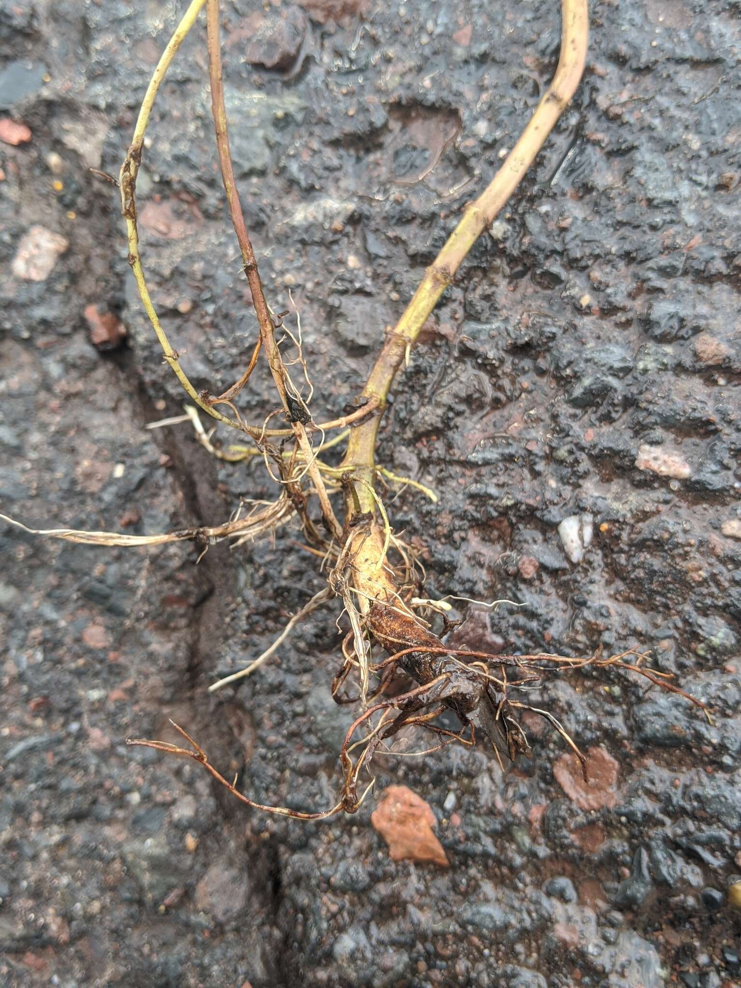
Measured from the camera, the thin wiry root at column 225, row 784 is 0.151m away.
